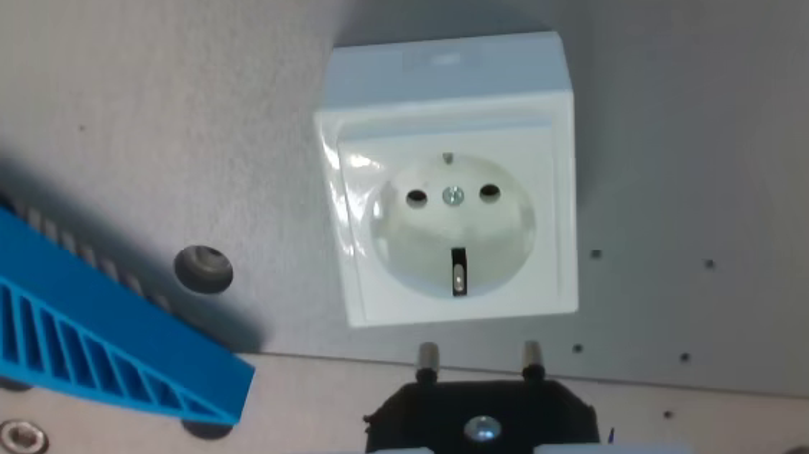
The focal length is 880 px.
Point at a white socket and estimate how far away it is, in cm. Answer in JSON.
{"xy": [449, 134], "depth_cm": 20.2}
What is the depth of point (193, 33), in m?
0.243
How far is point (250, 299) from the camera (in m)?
0.284
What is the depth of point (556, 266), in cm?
21.8
